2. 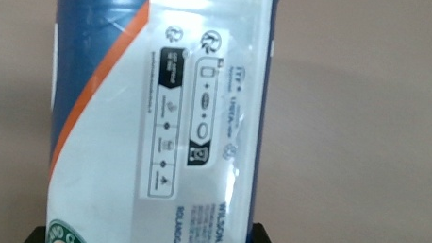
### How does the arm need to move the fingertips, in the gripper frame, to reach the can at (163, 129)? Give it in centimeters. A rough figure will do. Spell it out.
right: one centimetre / up: six centimetres / back: six centimetres

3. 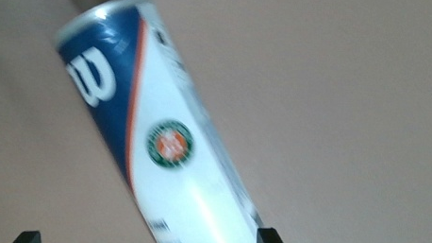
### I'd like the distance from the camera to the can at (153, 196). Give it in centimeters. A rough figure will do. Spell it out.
twenty-two centimetres

